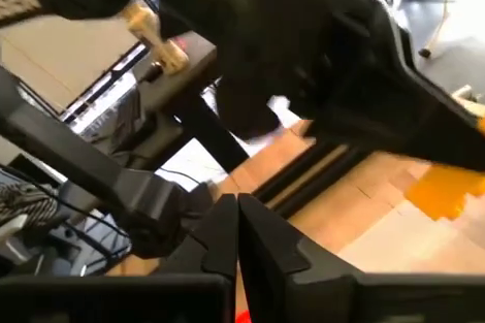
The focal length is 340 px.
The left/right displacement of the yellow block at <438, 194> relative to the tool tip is 0.10 m right.
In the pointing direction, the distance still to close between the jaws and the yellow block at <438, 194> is 0.05 m.
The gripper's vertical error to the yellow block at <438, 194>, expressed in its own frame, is 0.02 m down.
